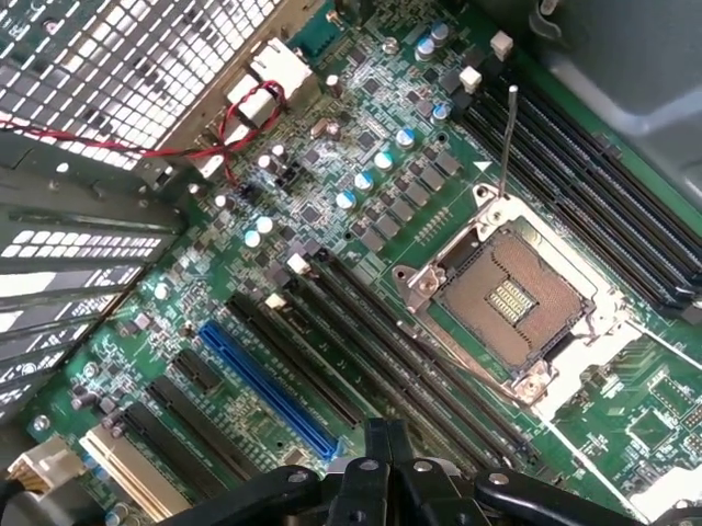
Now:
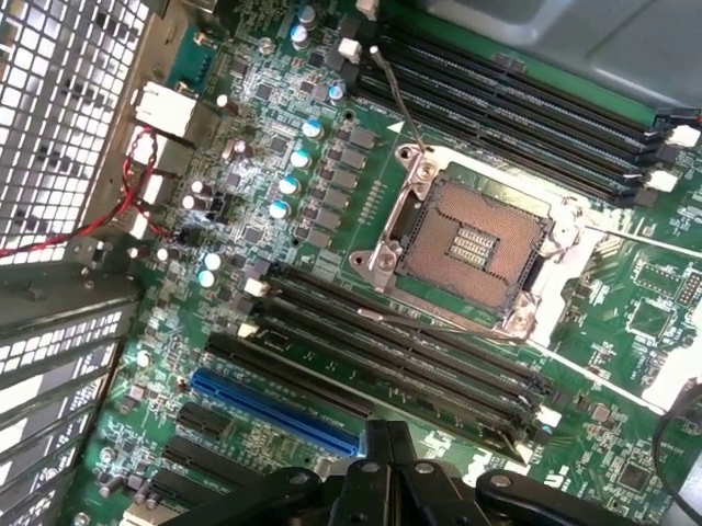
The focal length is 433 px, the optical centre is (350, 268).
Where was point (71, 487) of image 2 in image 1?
[44, 387]
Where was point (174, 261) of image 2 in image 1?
[226, 211]
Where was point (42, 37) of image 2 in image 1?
out of view
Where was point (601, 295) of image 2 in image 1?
[614, 390]
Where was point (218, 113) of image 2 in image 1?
[322, 90]
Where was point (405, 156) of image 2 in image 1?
[480, 194]
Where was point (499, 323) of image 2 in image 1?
[509, 382]
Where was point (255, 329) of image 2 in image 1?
[282, 302]
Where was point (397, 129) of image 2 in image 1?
[482, 167]
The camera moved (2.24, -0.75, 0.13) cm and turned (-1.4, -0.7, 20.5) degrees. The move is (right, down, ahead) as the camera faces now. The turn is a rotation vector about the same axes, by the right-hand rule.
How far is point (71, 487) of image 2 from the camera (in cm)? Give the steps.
Match in image 1: (44, 387)
Lens distortion: small
Without the rotation = (44, 387) rotated by (1.4, 0.7, -20.5) degrees = (112, 472)
Parallax in x = 112 - 71 = 41 px
Pixels from centre = 112 - 350 = -238 px
Depth = (focal length * move right - pixels from centre * move ahead) / parallax = (433 * 2.24 - (-238) * 0.13) / 41 = (969.92 - (-30.94)) / 41 = 1000.86 / 41 = 24.4 cm
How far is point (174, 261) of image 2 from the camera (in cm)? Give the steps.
Match in image 1: (226, 211)
Lens distortion: small
Without the rotation = (226, 211) rotated by (1.4, 0.7, -20.5) degrees = (217, 247)
Parallax in x = 217 - 174 = 43 px
Pixels from centre = 217 - 350 = -133 px
Depth = (focal length * move right - pixels from centre * move ahead) / parallax = (433 * 2.24 - (-133) * 0.13) / 43 = (969.92 - (-17.29)) / 43 = 987.21 / 43 = 23.0 cm
